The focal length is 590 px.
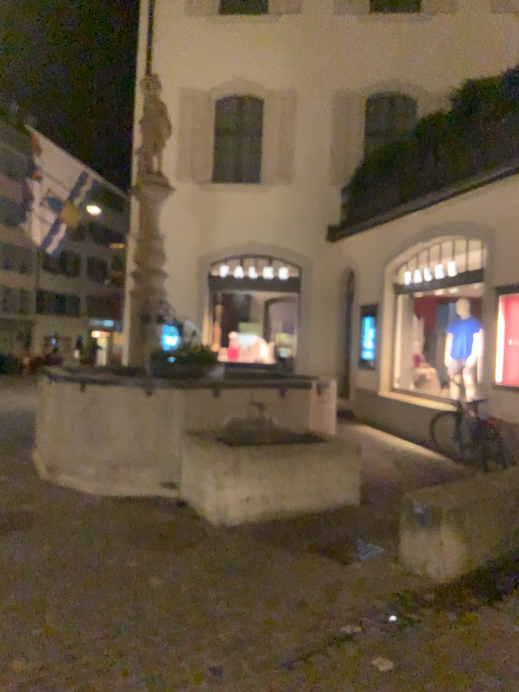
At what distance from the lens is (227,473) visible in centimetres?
480

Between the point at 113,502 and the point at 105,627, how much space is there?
186 cm

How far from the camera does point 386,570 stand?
3895 millimetres

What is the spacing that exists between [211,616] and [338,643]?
0.72 m

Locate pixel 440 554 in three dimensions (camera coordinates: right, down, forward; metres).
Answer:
(1.17, 1.39, 3.76)

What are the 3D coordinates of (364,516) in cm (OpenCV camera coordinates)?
(89, 149, 490)

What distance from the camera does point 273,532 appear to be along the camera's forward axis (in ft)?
14.9

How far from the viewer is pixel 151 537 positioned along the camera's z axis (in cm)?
432

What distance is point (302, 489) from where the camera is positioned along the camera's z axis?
499 centimetres

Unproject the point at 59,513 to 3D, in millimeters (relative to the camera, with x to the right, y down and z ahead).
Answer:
(-1586, 1396, 4664)

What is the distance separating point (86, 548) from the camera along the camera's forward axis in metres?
4.10

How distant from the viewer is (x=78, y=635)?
3029mm

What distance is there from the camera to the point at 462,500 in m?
3.94

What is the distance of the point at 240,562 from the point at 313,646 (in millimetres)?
1118

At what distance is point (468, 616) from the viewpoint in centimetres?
330
